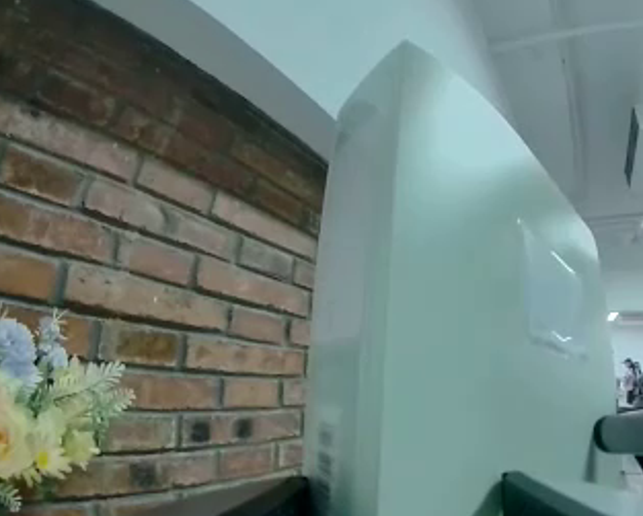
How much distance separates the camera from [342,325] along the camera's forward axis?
0.258ft

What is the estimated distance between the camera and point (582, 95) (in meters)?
1.816

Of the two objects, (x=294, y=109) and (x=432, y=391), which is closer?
(x=432, y=391)

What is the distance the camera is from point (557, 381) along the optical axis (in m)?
0.089

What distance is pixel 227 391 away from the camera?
467mm

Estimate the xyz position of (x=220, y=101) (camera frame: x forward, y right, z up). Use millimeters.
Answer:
(537, -180, 271)

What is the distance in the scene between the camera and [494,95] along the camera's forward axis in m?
1.630

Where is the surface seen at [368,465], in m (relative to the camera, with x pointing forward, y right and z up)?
(0.058, 0.009, -0.046)

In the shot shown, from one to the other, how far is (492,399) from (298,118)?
546 millimetres

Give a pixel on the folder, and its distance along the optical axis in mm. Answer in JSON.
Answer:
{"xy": [432, 401], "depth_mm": 66}

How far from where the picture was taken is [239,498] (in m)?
0.058

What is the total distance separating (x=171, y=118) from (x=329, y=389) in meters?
0.524

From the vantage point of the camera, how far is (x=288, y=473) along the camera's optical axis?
503 millimetres

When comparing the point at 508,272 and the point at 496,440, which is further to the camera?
the point at 508,272

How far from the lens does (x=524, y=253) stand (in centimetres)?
9.8

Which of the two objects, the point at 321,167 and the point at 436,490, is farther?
the point at 321,167

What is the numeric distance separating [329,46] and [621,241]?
497.0cm

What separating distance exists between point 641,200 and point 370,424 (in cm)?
437.5
